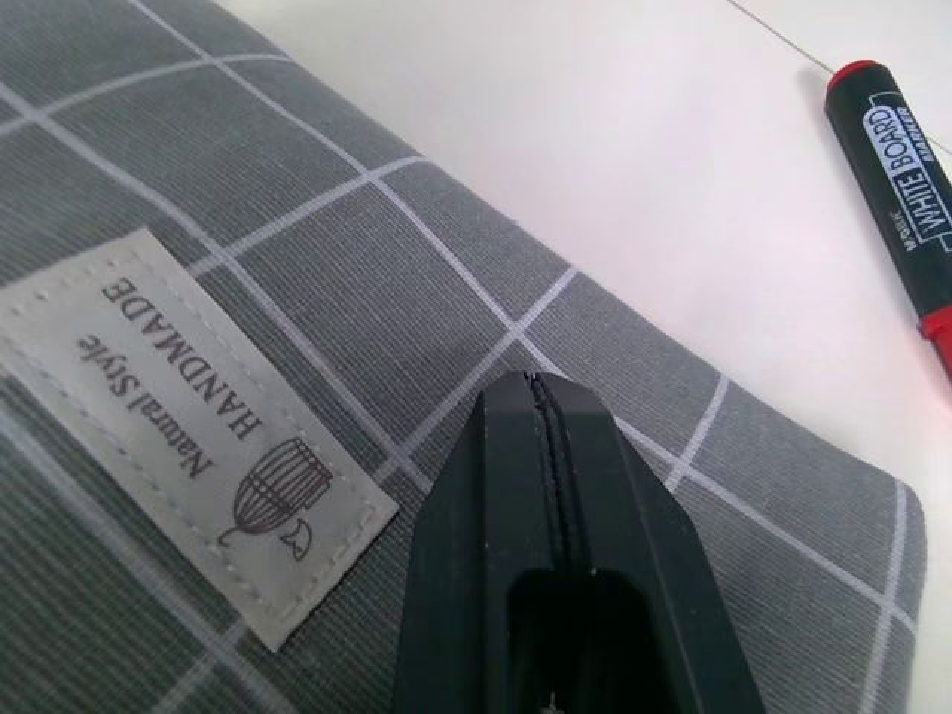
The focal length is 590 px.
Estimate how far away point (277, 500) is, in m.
0.082
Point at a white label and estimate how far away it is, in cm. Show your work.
Location: (195, 432)
Edges: (46, 267), (340, 578)
Span in pixels = √((340 − 46)² + (578 − 267)²) = 428 px
Physical span ≈ 6.2 cm
Distance = focal length × physical span ÷ span in pixels = 590 × 6.2 ÷ 428 = 8.5 cm
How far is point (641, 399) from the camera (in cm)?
11.2
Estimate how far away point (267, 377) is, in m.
0.089
